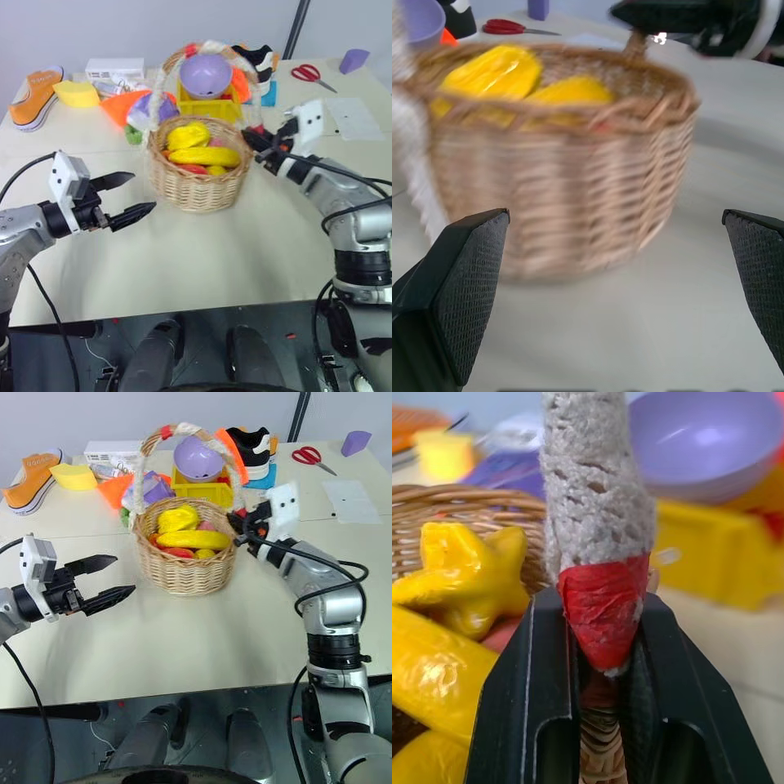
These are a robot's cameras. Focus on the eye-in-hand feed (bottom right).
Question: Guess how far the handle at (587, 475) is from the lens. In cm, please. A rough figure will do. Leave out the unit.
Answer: 6

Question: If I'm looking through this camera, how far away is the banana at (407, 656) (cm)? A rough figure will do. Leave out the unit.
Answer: 16

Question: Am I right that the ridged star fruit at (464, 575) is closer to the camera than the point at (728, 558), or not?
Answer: Yes.

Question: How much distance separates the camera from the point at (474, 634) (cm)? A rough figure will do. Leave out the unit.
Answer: 18

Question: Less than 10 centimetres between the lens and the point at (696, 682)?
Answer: Yes.

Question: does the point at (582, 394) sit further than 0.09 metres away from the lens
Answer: No.

